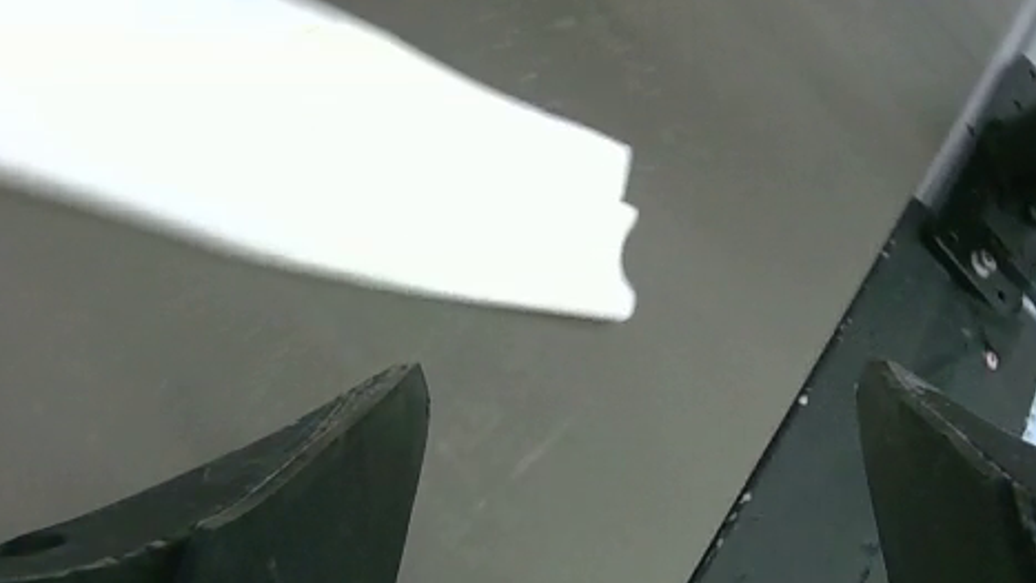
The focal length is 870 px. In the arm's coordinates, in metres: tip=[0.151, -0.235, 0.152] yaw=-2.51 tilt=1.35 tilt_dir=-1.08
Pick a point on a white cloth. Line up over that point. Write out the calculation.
White cloth: at (105, 67)
Going straight down, the gripper lands at: (393, 509)
Error right in the image ≈ -0.103 m
Error up in the image ≈ 0.116 m
Image right, in the arm's axes = (cos(yaw), sin(yaw)) = (cos(-2.51), sin(-2.51)) = (-0.807, -0.590)
Image up, in the arm's axes = (-sin(yaw), cos(yaw)) = (0.590, -0.807)
Move = error right · image right + error up · image up = -0.103 · (-0.807, -0.590) + 0.116 · (0.590, -0.807) = (0.152, -0.033) m
Target = tip + move = (0.151, -0.235) + (0.152, -0.033) = (0.303, -0.268) m
Distance to move = √(0.152² + (-0.033)²) = 0.156 m
Lined up before moving (within 0.02 m)? 0.156 ≥ 0.02, so no
